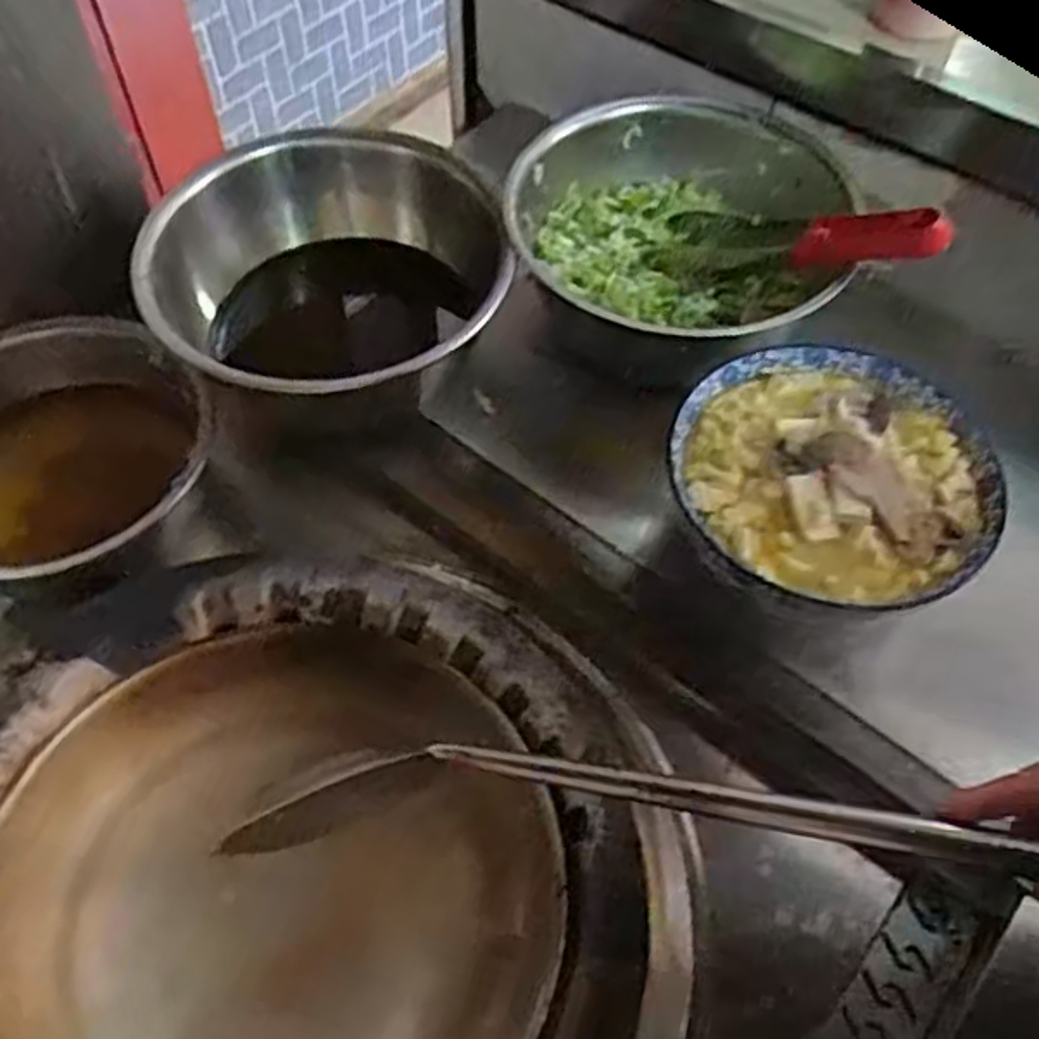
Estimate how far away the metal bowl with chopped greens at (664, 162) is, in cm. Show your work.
Edges: (501, 207), (860, 207)
Real span ≈ 26.7 cm
Apparent span = 860 − 501 = 359 px
Focal length ≈ 970 px
Depth = focal length × real span ÷ apparent span = 970 × 26.7 ÷ 359 = 72.1 cm
